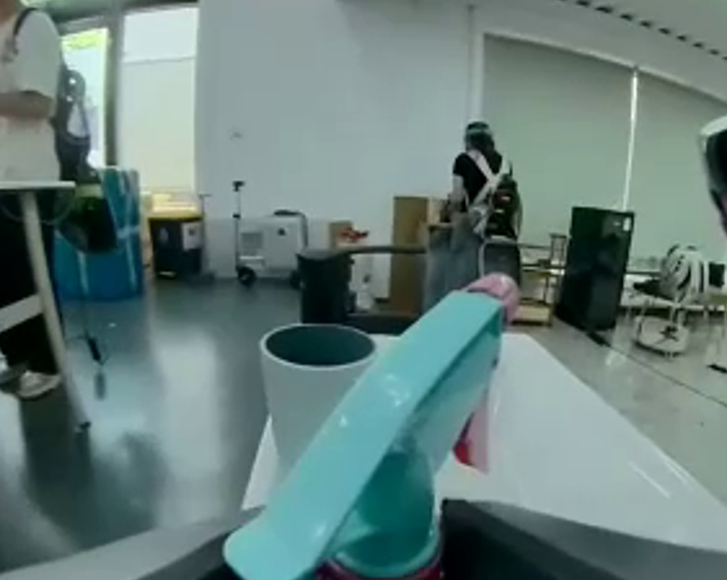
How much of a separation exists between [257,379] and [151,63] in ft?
10.672

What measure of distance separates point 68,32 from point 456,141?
379.1cm

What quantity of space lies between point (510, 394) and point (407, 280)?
115.14 inches

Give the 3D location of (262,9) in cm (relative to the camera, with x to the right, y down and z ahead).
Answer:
(-82.0, -232.1, 280.8)

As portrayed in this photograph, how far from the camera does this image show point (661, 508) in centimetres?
25.5

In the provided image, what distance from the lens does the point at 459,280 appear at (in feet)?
8.973

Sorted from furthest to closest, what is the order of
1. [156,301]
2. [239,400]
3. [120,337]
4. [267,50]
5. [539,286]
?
[539,286] → [267,50] → [156,301] → [120,337] → [239,400]

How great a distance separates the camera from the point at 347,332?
29.1 cm

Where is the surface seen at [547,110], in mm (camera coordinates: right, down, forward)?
(1619, -1611, 3145)

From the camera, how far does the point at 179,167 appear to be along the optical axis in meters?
3.294

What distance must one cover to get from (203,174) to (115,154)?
988 mm

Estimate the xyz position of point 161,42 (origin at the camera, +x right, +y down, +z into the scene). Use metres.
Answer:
(-1.813, -2.266, 3.019)

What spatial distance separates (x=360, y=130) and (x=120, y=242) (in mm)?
2022

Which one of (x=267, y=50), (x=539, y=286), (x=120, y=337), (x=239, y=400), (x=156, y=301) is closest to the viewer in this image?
(x=239, y=400)

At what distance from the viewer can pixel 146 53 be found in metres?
3.032

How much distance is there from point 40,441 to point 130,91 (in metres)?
3.361

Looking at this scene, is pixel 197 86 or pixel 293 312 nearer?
pixel 293 312

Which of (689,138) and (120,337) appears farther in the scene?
(689,138)

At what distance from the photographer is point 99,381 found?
4.386 ft

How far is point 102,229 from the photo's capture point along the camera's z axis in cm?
125.7

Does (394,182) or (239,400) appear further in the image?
(394,182)

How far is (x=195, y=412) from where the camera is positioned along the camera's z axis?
1.217 meters

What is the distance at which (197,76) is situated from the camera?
9.532 ft
